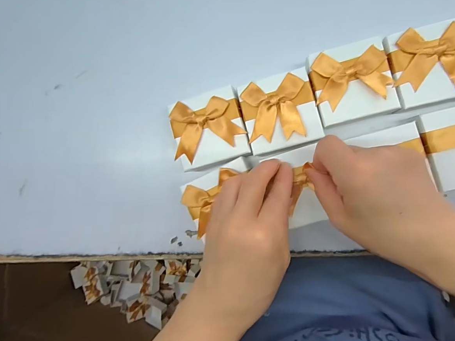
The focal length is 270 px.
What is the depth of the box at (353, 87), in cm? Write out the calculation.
Edges: (314, 94), (391, 73)
Real size ≈ 7.7 cm
Size in the image = √((391 - 314)² + (94 - 73)²) = 80 px
Distance from the camera = focal length · real size / size in the image = 270 · 7.7 / 80 = 26.0 cm
